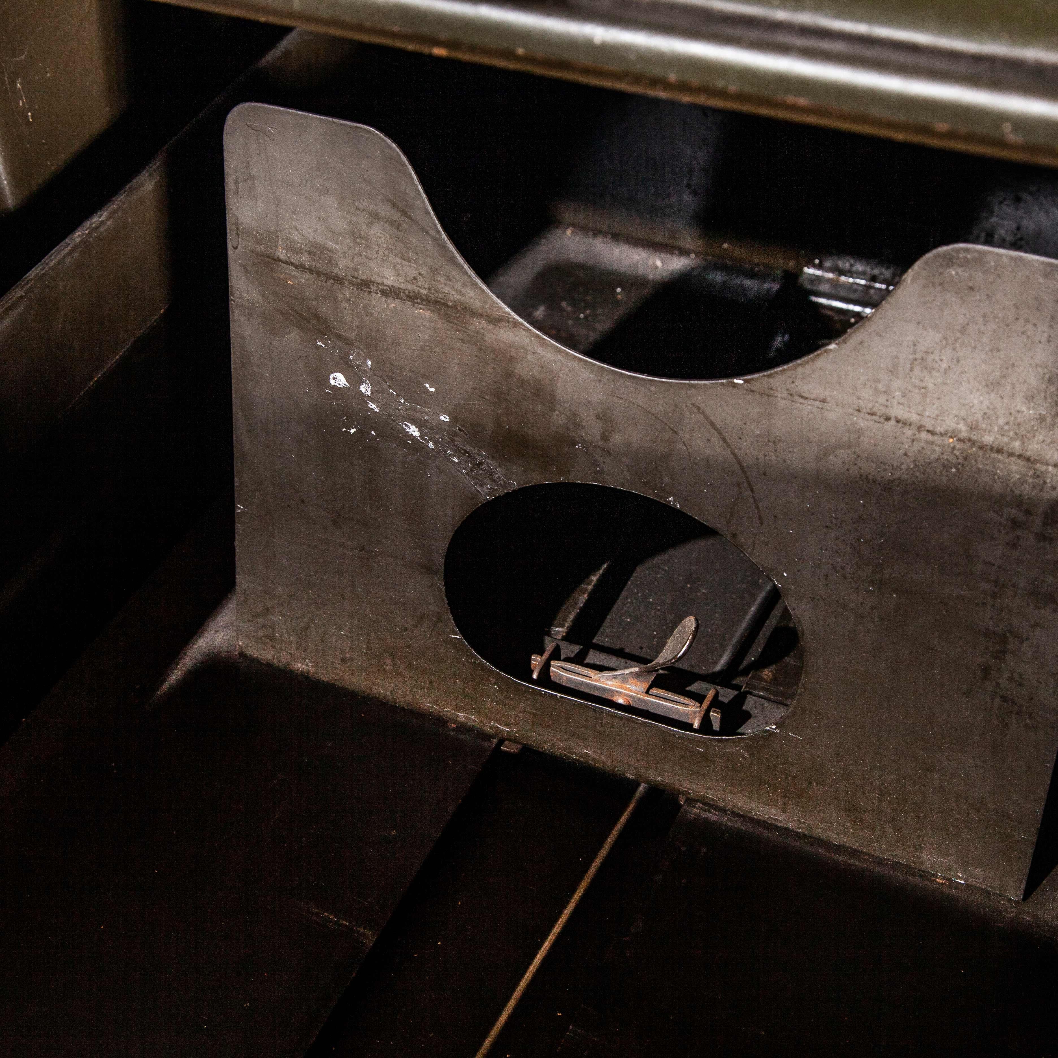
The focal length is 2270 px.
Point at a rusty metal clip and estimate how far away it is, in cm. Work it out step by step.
Pixel: (635, 680)
Edges: (533, 672), (715, 689)
Apparent size = sqrt((715 - 533)**2 + (689 - 672)**2) = 183 px
True size ~ 7.5 cm
Depth = focal length * true size / apparent size = 2270 * 7.5 / 183 = 93.0 cm
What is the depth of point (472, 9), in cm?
77.5
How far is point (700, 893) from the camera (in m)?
0.898
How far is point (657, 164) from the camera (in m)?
1.213
